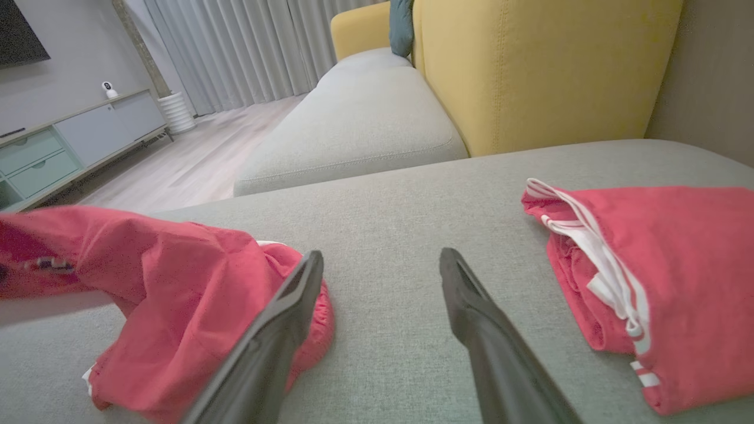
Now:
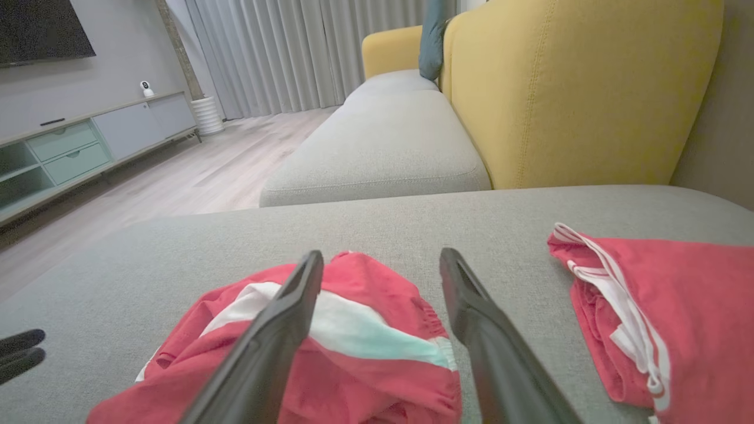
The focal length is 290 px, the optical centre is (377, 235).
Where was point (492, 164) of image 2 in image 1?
[467, 133]
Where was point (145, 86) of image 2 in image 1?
[107, 87]
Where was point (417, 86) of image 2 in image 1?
[390, 64]
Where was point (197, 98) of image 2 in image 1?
[164, 95]
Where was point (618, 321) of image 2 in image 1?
[595, 270]
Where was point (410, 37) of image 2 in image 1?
[378, 14]
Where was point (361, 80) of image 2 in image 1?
[333, 63]
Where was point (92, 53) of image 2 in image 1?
[46, 56]
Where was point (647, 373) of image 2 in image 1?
[626, 318]
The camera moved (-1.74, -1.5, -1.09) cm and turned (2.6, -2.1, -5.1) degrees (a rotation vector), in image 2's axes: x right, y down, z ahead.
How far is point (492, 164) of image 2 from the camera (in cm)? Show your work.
In image 1: (467, 133)
Lens distortion: small
With the camera's turn undone = (467, 133) rotated by (-2.6, 2.1, 5.1) degrees = (486, 155)
Disparity in y = 155 - 164 = -9 px, too small to triangulate
Depth by eye ~ 65.7 cm
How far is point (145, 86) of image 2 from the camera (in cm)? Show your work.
In image 1: (107, 87)
Lens distortion: too large to triangulate
Depth by eye ~ 261.5 cm
